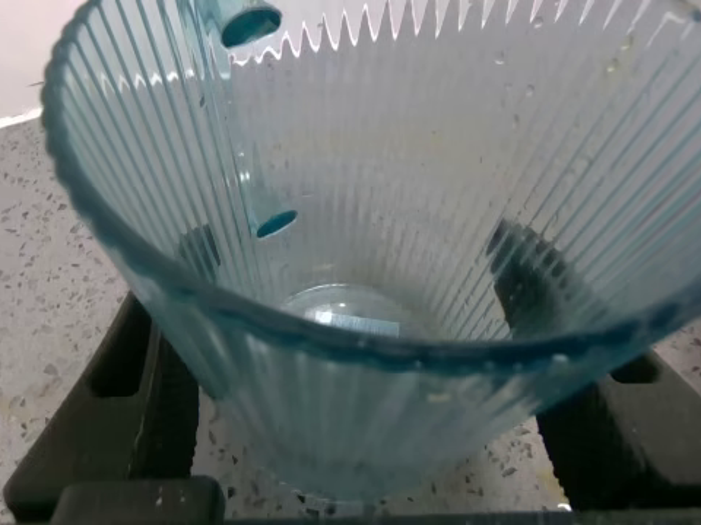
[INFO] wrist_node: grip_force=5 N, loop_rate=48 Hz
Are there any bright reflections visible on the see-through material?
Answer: Yes, bright reflections show on the see-through material, including a jagged one near the top.
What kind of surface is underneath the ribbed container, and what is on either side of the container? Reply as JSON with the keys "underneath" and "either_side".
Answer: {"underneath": "pale speckled surface", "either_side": "dark gripper parts"}
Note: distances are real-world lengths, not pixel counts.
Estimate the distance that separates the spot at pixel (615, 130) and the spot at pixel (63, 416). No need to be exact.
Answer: 10 centimetres.
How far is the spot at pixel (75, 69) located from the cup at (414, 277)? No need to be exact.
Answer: 11 centimetres.
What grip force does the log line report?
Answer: The log line reports a grip force of 5 N.
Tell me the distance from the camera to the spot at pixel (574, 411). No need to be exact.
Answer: 9 centimetres.
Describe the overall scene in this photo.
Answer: A clear, blue-tinted ribbed container with an open top fills most of the view, seen from above at an angle. Dark gripper parts appear on both sides of it. Behind and below is a pale speckled surface, with a plain light area in the top left corner.
